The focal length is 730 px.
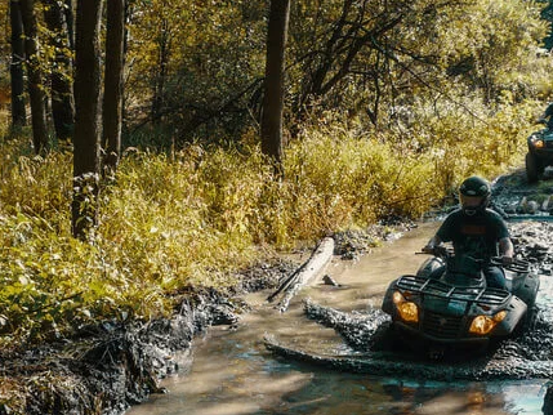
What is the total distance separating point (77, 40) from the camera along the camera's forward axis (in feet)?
28.3

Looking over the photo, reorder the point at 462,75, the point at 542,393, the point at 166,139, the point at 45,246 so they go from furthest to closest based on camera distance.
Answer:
1. the point at 462,75
2. the point at 166,139
3. the point at 45,246
4. the point at 542,393

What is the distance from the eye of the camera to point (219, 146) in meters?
14.2

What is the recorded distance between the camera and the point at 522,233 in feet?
40.0

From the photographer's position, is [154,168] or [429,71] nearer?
[154,168]

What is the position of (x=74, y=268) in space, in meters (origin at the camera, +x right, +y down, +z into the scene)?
(-1.96, 0.61, 7.34)

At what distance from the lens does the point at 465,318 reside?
6817 mm

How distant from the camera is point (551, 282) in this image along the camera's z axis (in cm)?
979

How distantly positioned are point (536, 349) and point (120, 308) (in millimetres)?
4262

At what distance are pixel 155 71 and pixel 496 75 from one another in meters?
9.78

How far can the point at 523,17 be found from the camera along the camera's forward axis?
22.1 metres

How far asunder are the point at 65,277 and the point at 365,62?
472 inches

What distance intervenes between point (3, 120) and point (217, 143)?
1269 centimetres

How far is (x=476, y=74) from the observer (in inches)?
814

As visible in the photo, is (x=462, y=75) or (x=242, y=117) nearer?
(x=242, y=117)

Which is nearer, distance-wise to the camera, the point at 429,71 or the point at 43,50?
the point at 43,50

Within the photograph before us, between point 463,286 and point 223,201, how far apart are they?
4.67 m

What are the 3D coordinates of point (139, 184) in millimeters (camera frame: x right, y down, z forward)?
(-1926, -307, 10699)

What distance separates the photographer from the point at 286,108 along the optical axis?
1674 centimetres

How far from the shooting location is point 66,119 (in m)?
14.0

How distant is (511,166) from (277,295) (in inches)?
469

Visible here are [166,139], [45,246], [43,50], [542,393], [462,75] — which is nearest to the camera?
[542,393]

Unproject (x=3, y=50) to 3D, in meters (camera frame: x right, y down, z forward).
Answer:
(-10.74, -6.15, 30.58)
